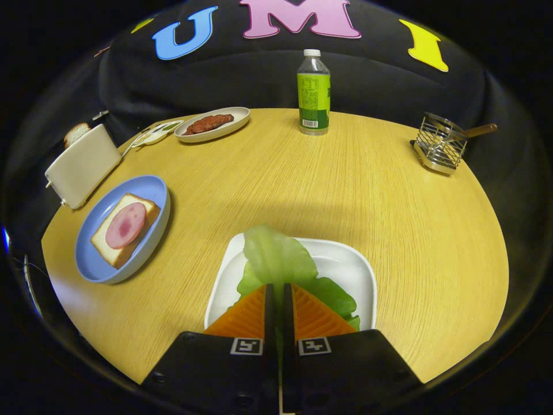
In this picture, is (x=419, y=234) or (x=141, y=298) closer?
(x=141, y=298)

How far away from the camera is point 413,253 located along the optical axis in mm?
169

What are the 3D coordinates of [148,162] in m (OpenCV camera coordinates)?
(-0.309, -0.129, 0.370)

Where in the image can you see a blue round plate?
(95,262)

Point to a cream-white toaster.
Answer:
[83, 164]

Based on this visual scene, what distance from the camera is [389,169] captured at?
276 mm

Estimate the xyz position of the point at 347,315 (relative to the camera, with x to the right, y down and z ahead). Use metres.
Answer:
(0.060, 0.105, 0.127)

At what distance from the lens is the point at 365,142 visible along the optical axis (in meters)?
0.346

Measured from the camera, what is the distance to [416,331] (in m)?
0.105

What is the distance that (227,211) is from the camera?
0.236m

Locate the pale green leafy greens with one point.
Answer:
[276, 259]

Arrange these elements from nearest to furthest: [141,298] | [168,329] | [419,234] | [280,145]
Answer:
1. [168,329]
2. [141,298]
3. [419,234]
4. [280,145]

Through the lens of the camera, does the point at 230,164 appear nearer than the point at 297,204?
No

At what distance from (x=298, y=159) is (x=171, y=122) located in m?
0.524

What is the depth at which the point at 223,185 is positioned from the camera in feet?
0.896

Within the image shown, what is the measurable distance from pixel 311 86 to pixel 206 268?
1.179 feet

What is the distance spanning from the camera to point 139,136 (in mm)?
512

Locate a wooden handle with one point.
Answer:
(481, 131)

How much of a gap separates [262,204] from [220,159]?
6.11 inches

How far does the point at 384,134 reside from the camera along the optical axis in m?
0.381

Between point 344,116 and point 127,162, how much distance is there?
25.30 inches

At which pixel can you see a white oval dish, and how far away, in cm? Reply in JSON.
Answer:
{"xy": [236, 122], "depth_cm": 38.1}
